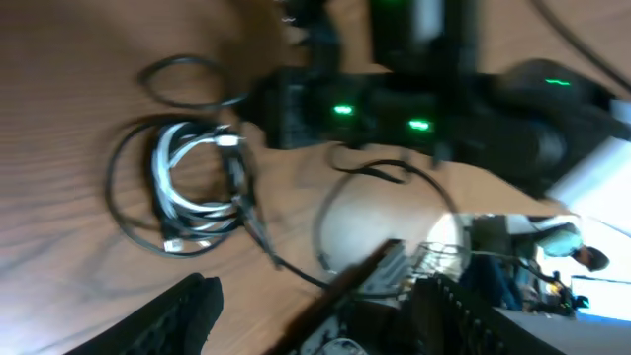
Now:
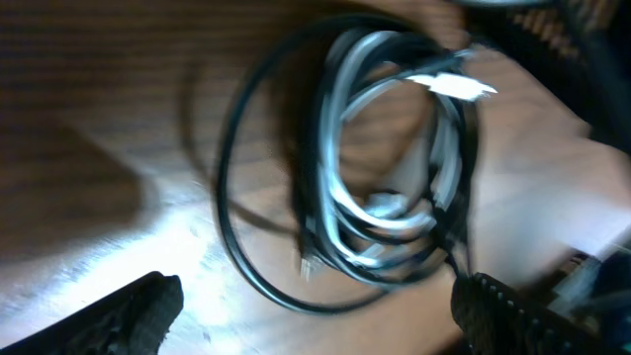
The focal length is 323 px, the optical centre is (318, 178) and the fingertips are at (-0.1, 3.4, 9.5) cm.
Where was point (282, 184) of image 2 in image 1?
[146, 201]
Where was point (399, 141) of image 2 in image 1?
[212, 175]
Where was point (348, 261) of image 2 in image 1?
[189, 233]
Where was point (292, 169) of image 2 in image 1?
[149, 192]
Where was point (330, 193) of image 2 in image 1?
[169, 197]
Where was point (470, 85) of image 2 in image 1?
[233, 141]
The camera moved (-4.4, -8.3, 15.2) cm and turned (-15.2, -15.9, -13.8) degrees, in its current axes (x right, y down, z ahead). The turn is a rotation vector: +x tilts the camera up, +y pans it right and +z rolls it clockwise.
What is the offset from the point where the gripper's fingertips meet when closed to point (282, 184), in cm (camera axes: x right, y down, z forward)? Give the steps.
Match in image 1: (146, 201)
Lens distortion: small
Corrected for the turn = (146, 201) rotated by (15.2, 15.9, 13.8) degrees = (254, 88)
Shift in y = 88 - 184 = -96 px
Pixels from centre = 88 - 178 = -90 px
Depth = (focal length * move down - pixels from centre * move ahead) / shift = (323 * (-8.3) - (-90) * 15.2) / (-96) = (-2680.9 - (-1368)) / (-96) = -1312.9 / (-96) = 13.7 cm
Right of the camera = (x - centre x) * depth / focal length = (282 - 318) * 13.7 / 323 = -1.5 cm
Down from the camera = (y - centre y) * depth / focal length = (184 - 178) * 13.7 / 323 = 0.3 cm
Offset = (right, down, depth) - fingertips = (-1.5, 0.3, 13.7) - (-0.1, 3.4, 9.5) = (-1.4, -3.1, 4.2) cm
Between the fingers? no
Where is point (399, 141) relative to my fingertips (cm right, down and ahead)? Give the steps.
Match in image 1: (212, 175)
Lens distortion: small
Corrected for the turn = (212, 175) rotated by (15.2, 15.9, 13.8) degrees = (316, 75)
Shift in x = 316 - 399 = -83 px
Pixels from centre = 316 - 318 = -2 px
Depth = (focal length * move right - pixels from centre * move ahead) / shift = (323 * (-4.4) - (-2) * 15.2) / (-83) = (-1421.2 - (-30.4)) / (-83) = -1390.8 / (-83) = 16.8 cm
Right of the camera = (x - centre x) * depth / focal length = (399 - 318) * 16.8 / 323 = 4.2 cm
Down from the camera = (y - centre y) * depth / focal length = (141 - 178) * 16.8 / 323 = -1.9 cm
Offset = (right, down, depth) - fingertips = (4.2, -1.9, 16.8) - (-0.1, 3.4, 9.5) = (4.3, -5.3, 7.3) cm
Between the fingers? no
